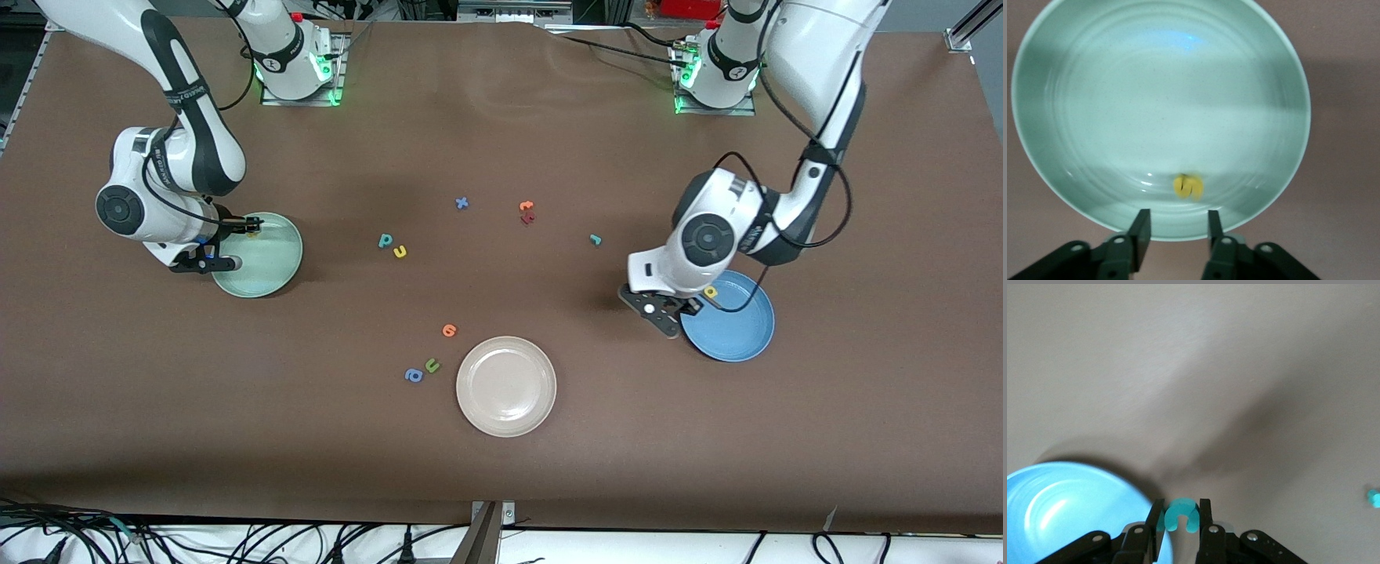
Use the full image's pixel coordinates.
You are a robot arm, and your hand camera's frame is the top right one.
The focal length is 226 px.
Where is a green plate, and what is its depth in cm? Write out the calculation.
Location: (1159, 92)
Edge pixels: (1014, 120), (1310, 120)
Size in the image = 1310 - 1014 = 296 px
Real size: about 19.5 cm
Depth = focal length * real size / size in the image = 226 * 19.5 / 296 = 14.9 cm
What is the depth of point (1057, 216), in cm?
22.6
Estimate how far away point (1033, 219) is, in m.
0.228
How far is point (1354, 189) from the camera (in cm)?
20.4
